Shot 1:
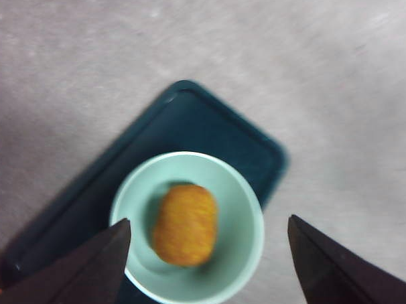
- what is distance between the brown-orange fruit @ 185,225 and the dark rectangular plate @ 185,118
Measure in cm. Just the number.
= 13.0
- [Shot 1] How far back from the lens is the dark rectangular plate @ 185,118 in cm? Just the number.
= 34.3
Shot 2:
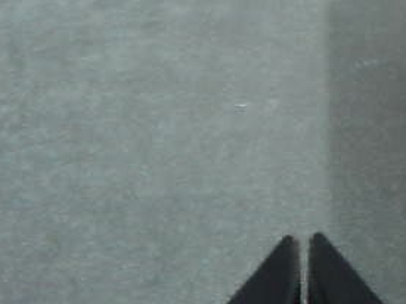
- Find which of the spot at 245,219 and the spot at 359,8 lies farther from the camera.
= spot at 359,8
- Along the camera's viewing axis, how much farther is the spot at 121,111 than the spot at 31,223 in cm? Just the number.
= 6.4
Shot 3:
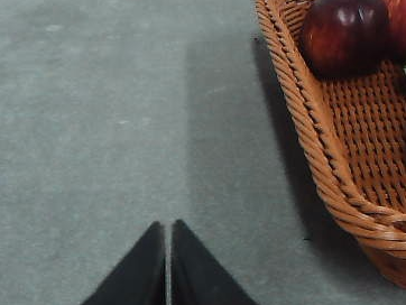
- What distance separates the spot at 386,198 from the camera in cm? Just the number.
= 28.5
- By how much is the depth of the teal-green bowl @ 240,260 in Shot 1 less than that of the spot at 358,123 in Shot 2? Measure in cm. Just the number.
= 8.8
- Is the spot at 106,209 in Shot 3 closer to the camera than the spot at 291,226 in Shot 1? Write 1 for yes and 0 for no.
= 0
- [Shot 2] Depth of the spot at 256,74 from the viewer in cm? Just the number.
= 40.1
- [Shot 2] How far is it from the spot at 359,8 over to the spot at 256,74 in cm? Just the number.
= 10.6
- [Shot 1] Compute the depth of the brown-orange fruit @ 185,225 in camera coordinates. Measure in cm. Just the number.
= 26.0
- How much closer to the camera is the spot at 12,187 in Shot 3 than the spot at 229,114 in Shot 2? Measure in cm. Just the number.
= 5.2
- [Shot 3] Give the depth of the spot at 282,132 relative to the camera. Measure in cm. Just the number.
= 35.3
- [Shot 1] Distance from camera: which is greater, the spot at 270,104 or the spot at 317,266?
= spot at 270,104
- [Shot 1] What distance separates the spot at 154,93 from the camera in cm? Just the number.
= 34.9
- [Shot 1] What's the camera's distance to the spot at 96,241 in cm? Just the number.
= 10.2
